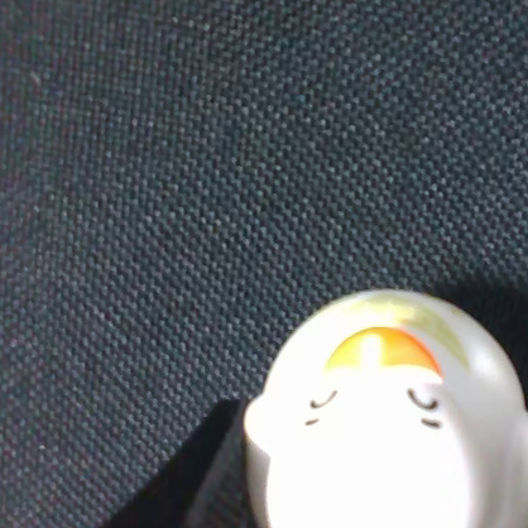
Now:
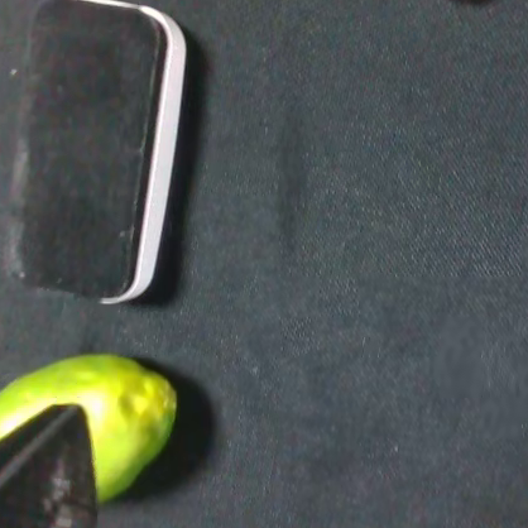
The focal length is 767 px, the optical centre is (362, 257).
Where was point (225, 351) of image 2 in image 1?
out of view
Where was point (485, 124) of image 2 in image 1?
out of view
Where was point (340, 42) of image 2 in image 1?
out of view
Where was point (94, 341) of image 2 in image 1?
out of view
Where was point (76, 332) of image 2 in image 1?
out of view
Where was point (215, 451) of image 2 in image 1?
out of view
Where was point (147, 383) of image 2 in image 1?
out of view
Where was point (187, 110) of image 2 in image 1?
out of view
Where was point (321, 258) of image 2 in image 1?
out of view
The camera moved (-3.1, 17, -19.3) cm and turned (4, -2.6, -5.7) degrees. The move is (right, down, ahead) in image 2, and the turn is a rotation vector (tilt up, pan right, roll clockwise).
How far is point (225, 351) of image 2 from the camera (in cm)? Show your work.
In image 1: out of view, so can't triangulate
Depth ≈ 36.3 cm
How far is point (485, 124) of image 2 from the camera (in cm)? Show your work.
In image 1: out of view, so can't triangulate
Depth ≈ 34.5 cm
